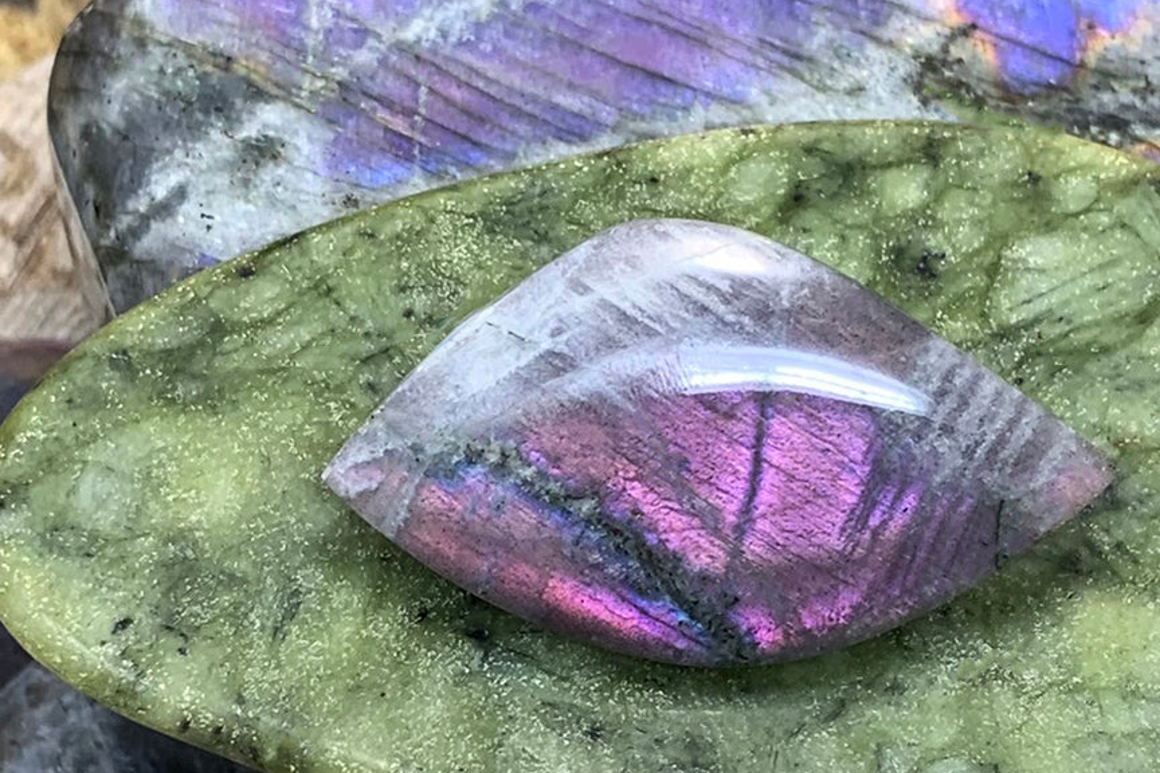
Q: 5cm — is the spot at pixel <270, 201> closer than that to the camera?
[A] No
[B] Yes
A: A
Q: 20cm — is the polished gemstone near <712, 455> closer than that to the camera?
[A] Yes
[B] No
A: A
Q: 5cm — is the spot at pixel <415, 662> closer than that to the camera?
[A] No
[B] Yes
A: A
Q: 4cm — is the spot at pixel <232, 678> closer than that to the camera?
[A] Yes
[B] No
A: B
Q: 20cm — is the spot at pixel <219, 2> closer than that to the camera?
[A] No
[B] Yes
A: B
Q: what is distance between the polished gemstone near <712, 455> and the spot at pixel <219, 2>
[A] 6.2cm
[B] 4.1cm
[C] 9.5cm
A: B
